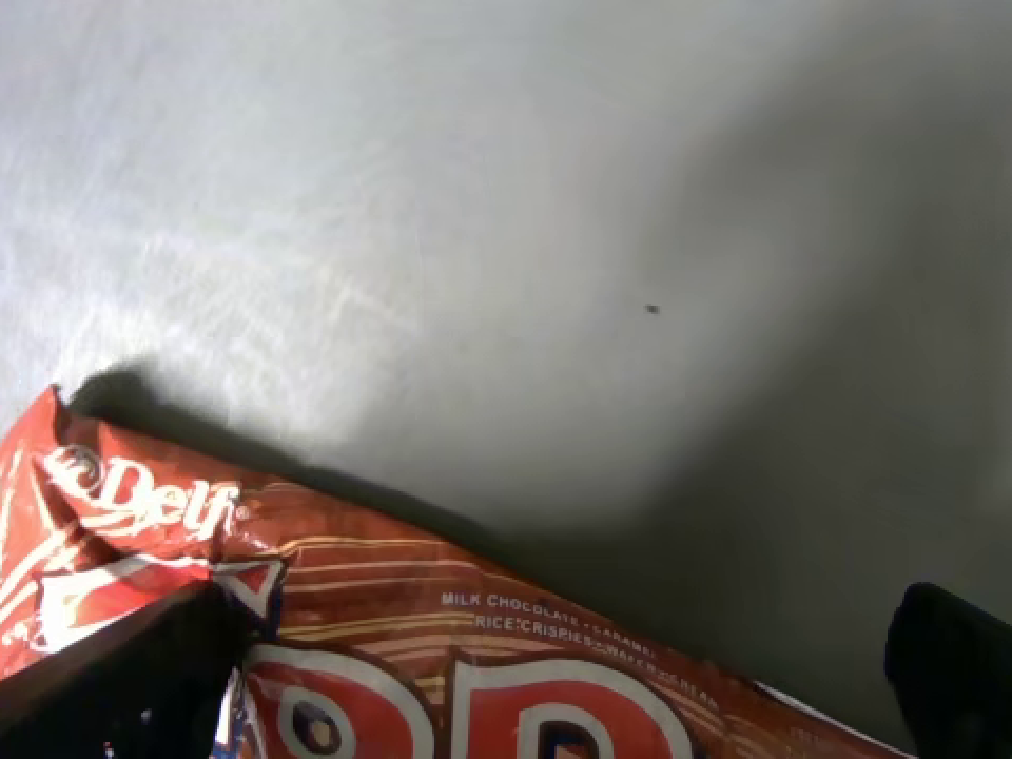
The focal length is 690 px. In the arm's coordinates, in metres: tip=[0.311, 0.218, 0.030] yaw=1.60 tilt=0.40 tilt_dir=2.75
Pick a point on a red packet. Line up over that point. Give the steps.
Red packet: at (403, 654)
Going straight down, the gripper lands at: (547, 619)
Error right in the picture ~ -0.019 m
Error up in the picture ~ -0.003 m
Picture right, in the arm's axes = (cos(yaw), sin(yaw)) = (cos(1.60), sin(1.60)) = (-0.029, 1.000)
Picture up, in the arm's axes = (-sin(yaw), cos(yaw)) = (-1.000, -0.029)
Move = error right * picture right + error up * picture up = -0.019 * (-0.029, 1.000) + (-0.003) * (-1.000, -0.029) = (0.004, -0.019) m
Target = tip + move = (0.311, 0.218) + (0.004, -0.019) = (0.315, 0.199) m
Distance to move = sqrt(0.004**2 + (-0.019)**2) = 0.019 m
Lined up to begin with (within 0.02 m)? 0.019 < 0.02, so yes
